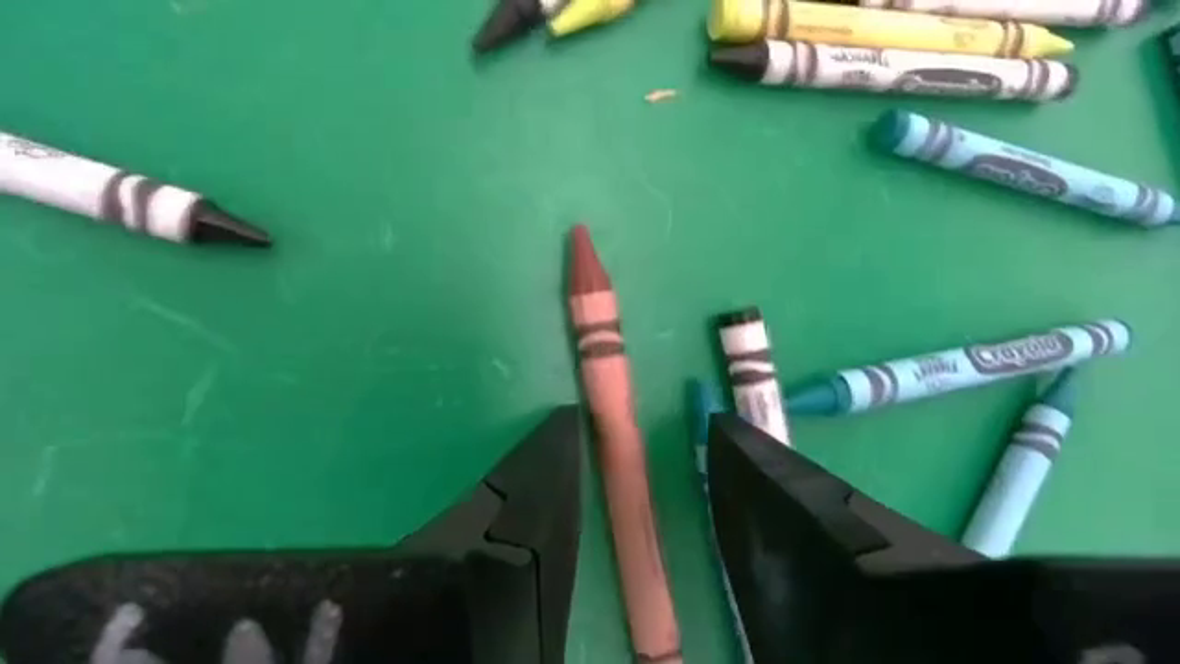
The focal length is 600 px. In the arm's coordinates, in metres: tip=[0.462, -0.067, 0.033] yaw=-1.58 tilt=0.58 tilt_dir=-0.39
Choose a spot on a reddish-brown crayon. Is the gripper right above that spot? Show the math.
Reddish-brown crayon: pixel (607, 395)
Going straight down, the gripper lands at: (650, 435)
Offset right in the picture ≈ -0.009 m
Offset up in the picture ≈ 0.007 m
Picture right, in the arm's axes = (cos(yaw), sin(yaw)) = (cos(-1.58), sin(-1.58)) = (-0.009, -1.000)
Picture up, in the arm's axes = (-sin(yaw), cos(yaw)) = (1.000, -0.009)
Move = offset right · picture right + offset up · picture up = -0.009 · (-0.009, -1.000) + 0.007 · (1.000, -0.009) = (0.007, 0.009) m
Target = tip + move = (0.462, -0.067) + (0.007, 0.009) = (0.469, -0.058) m
Length of the move = √(0.007² + 0.009²) = 0.011 m
Lined up (within 0.02 m)? 0.011 < 0.02, so yes
